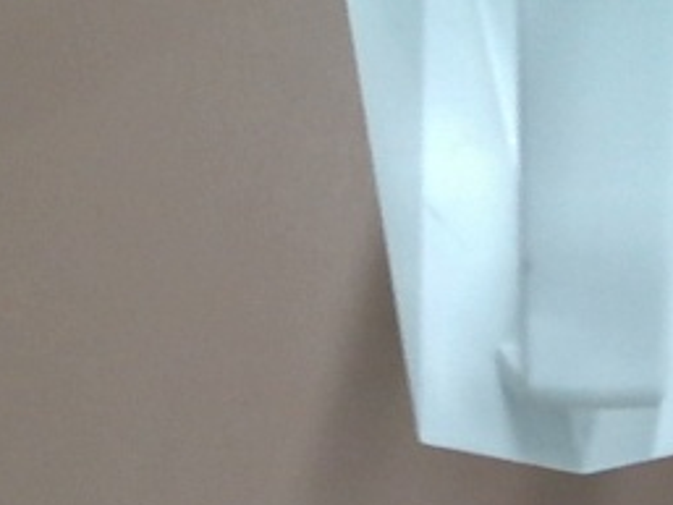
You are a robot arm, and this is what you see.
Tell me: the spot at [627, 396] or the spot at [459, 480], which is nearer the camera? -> the spot at [627, 396]
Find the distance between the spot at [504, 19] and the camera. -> 22.4 cm
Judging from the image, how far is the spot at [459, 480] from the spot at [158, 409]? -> 18.4 cm
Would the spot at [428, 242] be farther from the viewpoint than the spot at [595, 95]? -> yes
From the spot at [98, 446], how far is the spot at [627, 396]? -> 44.3 cm
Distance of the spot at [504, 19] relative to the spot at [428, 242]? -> 5.9 cm
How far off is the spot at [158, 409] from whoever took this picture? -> 61.5 cm
